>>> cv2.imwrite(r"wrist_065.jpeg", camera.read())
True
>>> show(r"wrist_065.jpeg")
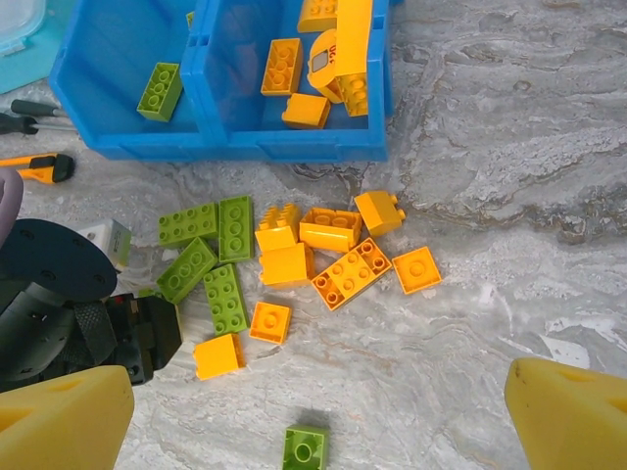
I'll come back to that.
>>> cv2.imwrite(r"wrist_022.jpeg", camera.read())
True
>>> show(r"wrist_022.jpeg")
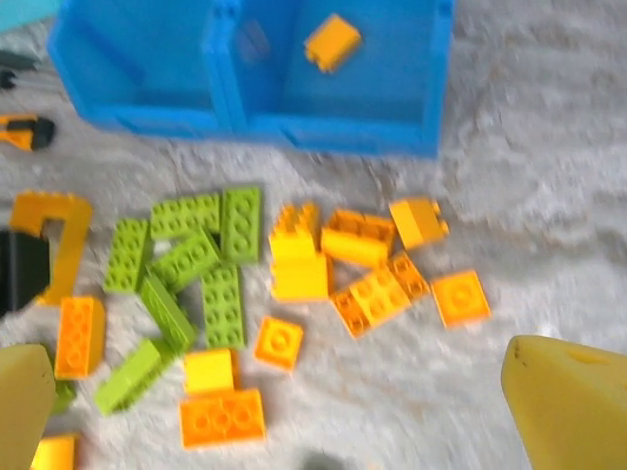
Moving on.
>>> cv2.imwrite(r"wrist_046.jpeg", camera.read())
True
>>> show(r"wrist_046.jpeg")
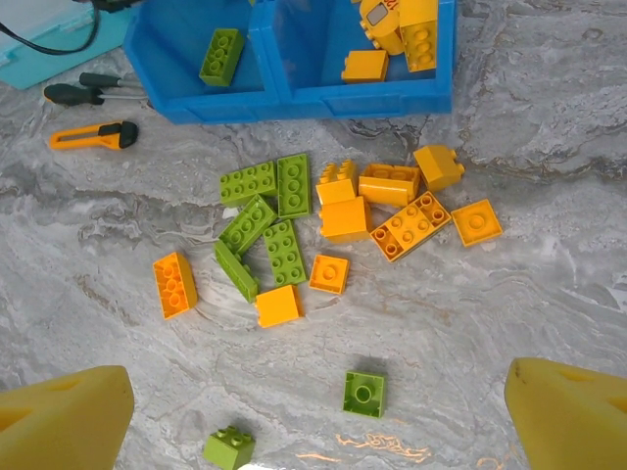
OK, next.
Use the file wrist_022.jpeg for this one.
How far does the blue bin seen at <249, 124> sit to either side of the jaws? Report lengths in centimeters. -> Left 1.8 centimeters
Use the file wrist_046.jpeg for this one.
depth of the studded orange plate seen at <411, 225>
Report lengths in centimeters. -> 32.6 centimeters
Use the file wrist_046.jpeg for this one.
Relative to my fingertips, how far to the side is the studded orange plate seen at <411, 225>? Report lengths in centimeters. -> Right 8.3 centimeters
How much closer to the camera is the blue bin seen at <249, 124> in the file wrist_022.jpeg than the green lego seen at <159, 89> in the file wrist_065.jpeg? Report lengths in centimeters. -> 8.0 centimeters
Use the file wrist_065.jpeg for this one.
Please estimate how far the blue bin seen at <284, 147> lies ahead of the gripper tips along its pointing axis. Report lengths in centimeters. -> 26.8 centimeters
